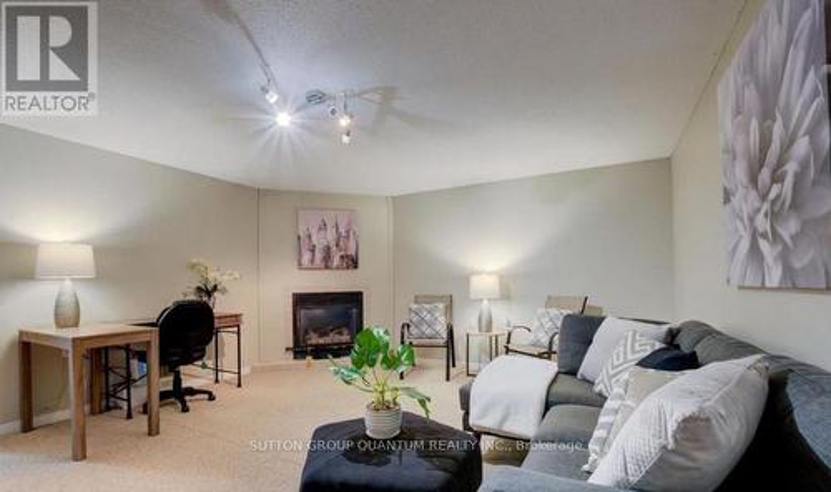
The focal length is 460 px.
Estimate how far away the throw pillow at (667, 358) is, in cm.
188.6
